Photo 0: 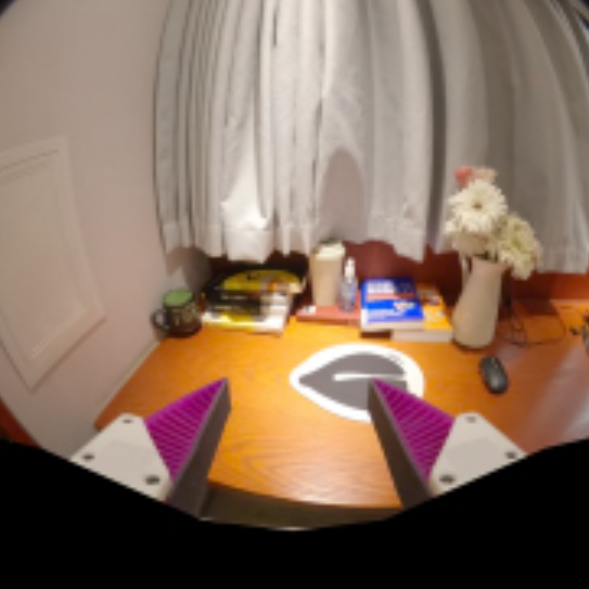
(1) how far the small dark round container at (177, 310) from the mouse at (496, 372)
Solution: 0.718 meters
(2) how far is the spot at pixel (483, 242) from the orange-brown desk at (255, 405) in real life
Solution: 0.522 meters
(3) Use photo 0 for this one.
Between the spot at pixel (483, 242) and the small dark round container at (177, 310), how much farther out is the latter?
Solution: 0.186 meters
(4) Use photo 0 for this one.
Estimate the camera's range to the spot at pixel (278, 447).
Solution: 0.415 meters
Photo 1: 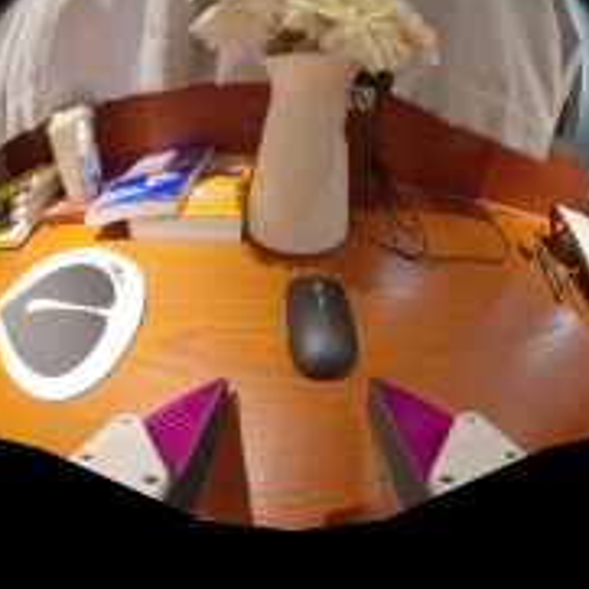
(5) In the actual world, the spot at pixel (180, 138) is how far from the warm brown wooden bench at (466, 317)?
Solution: 0.520 meters
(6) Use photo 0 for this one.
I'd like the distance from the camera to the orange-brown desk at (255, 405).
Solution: 0.494 meters
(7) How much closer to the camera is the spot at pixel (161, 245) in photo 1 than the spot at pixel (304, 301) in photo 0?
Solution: 0.436 meters
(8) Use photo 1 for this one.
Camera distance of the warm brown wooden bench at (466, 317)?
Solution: 0.277 meters
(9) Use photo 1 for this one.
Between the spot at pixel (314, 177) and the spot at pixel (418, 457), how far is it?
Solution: 0.259 meters
